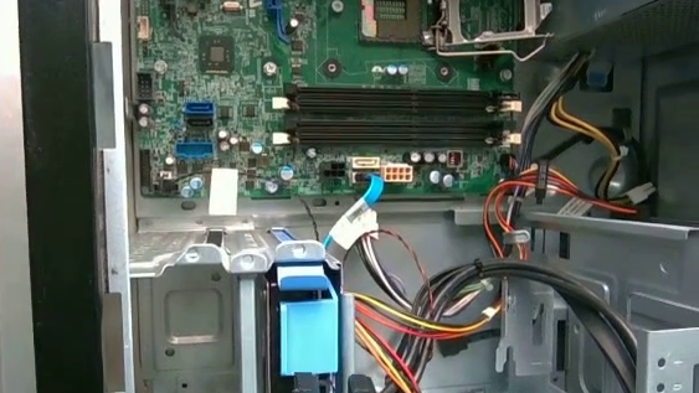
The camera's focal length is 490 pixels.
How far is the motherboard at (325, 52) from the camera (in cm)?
30.4
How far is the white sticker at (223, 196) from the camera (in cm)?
25.6
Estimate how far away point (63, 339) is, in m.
0.144
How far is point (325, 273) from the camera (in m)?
0.178
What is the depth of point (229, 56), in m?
0.299
